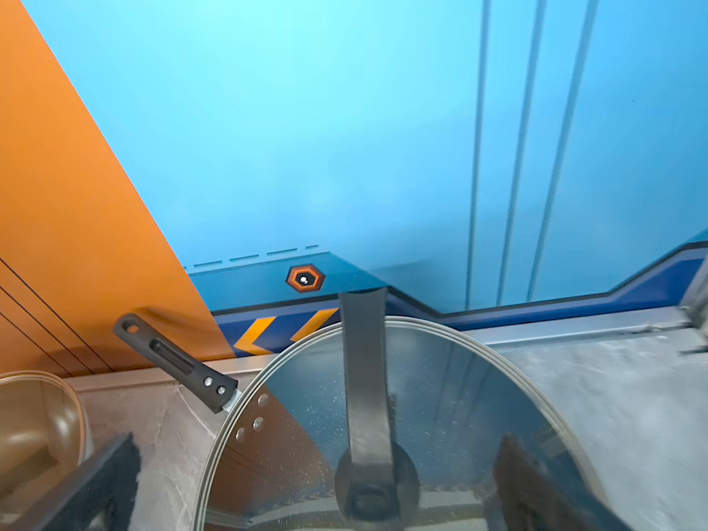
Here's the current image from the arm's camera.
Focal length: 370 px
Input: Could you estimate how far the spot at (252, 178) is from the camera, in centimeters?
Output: About 33.9 centimeters
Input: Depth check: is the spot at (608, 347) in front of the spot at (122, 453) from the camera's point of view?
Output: No
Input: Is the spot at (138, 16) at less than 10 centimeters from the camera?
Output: No
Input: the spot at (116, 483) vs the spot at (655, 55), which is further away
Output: The spot at (655, 55)
